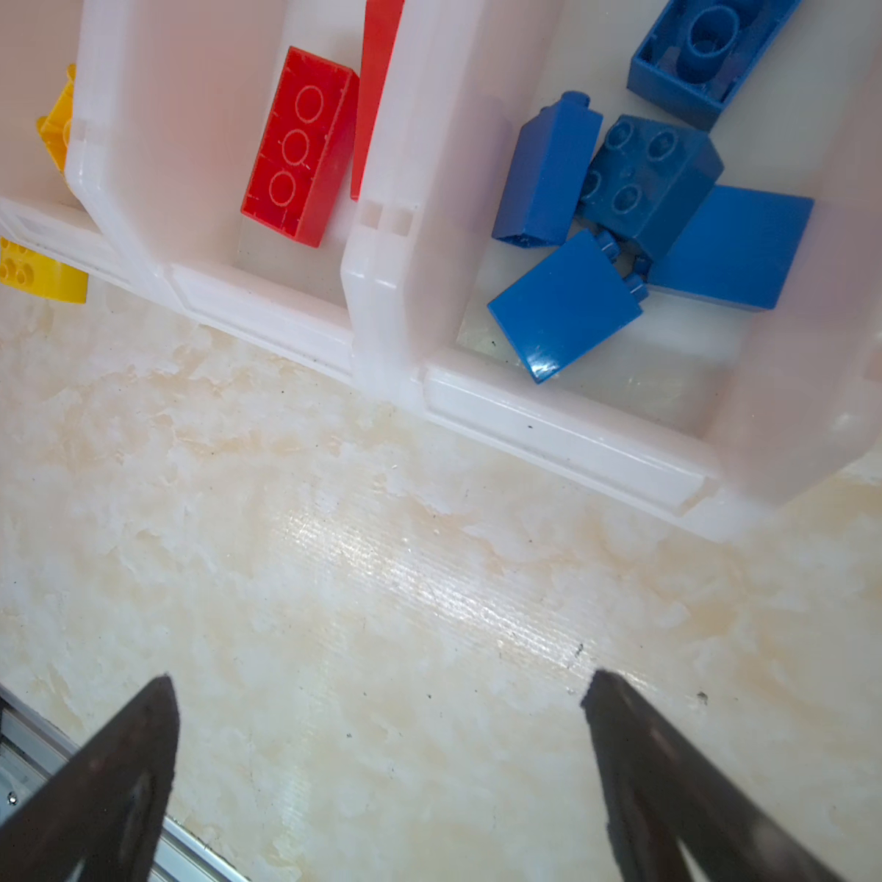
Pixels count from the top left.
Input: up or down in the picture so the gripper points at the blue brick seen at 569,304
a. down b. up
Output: b
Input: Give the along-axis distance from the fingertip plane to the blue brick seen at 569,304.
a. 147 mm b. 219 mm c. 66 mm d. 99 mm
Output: d
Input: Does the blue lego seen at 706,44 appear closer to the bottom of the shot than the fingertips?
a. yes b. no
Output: b
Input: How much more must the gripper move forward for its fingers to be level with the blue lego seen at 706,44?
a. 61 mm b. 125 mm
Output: b
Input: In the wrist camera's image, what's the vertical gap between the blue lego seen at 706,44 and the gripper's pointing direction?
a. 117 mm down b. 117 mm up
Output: b
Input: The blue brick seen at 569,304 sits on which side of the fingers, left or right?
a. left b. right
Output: b
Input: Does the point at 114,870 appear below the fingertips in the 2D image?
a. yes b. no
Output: a
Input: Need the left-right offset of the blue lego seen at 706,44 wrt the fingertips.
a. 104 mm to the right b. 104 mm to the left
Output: a
